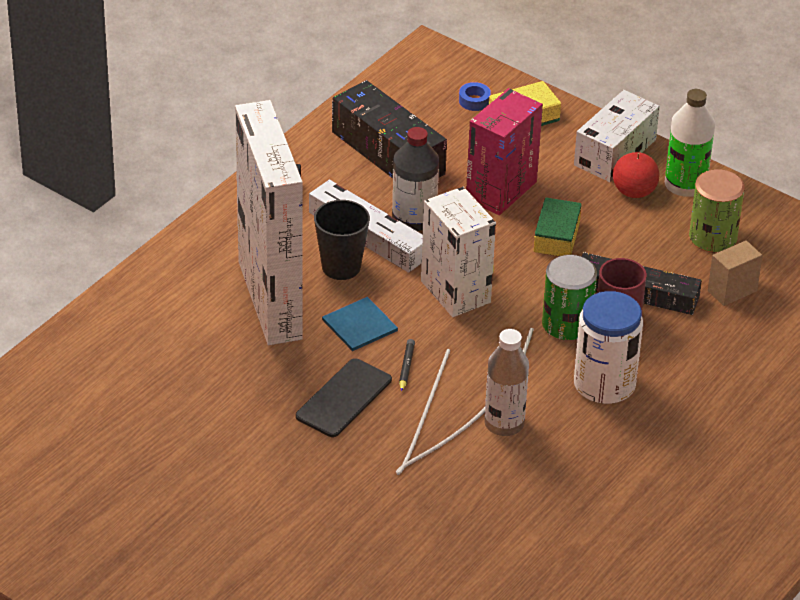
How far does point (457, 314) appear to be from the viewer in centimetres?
398.1

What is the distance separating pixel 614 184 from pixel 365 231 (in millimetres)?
460

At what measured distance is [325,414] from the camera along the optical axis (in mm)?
3812

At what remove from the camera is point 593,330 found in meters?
3.768

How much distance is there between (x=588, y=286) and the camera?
12.736ft

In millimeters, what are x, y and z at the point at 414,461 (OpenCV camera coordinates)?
(20, 226, 3755)

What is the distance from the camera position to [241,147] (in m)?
3.863

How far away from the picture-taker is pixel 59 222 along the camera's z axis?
5558mm

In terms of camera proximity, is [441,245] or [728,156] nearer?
[441,245]

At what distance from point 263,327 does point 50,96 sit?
5.430ft

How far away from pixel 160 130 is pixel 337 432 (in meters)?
2.121

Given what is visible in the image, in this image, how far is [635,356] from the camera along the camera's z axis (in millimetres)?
3808

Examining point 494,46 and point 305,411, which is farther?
point 494,46

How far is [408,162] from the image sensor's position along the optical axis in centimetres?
404.5

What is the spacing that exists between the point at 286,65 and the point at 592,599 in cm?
261.2

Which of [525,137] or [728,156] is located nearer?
[525,137]

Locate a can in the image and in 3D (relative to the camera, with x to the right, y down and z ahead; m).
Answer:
(716, 210), at (0.476, -0.135, 4.041)

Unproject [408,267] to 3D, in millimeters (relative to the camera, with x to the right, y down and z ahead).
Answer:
(13, -49, 4043)
